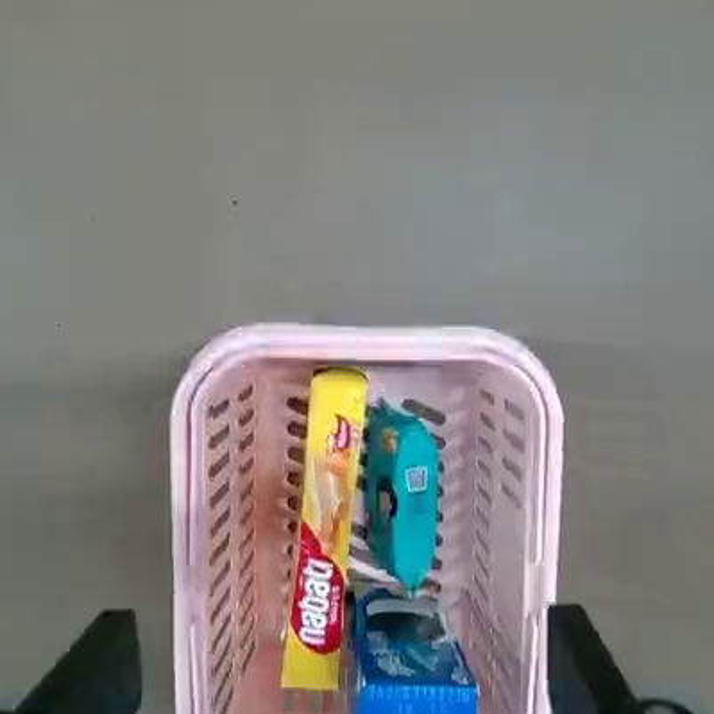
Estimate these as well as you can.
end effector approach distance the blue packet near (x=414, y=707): 6.7 in
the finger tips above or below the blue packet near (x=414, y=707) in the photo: above
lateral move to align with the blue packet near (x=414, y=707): right 0.8 in
